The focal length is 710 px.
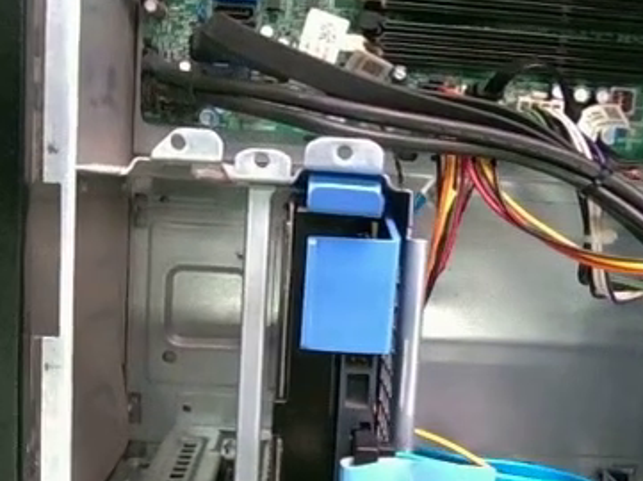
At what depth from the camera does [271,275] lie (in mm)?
166

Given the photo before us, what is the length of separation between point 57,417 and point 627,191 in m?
0.189

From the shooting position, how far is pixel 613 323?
1.063 feet

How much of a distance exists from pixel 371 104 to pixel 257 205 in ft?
0.264

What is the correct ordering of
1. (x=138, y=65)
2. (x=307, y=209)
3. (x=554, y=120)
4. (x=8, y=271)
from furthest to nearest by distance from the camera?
(x=138, y=65), (x=554, y=120), (x=307, y=209), (x=8, y=271)

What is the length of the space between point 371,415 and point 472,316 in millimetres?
166

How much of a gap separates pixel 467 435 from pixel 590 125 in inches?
5.89

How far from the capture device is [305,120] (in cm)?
22.7

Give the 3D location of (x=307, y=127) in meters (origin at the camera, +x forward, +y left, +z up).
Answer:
(0.228, 0.004, 0.036)

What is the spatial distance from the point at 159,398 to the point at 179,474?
5.7 cm

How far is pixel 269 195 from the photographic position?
0.525 feet

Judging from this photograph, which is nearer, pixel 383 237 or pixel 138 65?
pixel 383 237

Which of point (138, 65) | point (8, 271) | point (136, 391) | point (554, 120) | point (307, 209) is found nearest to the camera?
point (8, 271)

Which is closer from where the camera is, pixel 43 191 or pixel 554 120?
pixel 43 191

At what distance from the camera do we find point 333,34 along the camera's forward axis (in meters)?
0.224

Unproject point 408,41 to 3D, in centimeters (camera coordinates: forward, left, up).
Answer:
(28.8, -3.5, 8.0)

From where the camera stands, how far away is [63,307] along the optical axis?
14.8cm

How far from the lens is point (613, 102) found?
0.293m

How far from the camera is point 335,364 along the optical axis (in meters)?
0.165

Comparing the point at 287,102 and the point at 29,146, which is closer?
the point at 29,146

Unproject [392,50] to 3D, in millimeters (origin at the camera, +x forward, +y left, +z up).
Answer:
(289, -29, 77)

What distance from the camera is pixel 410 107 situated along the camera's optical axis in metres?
0.228
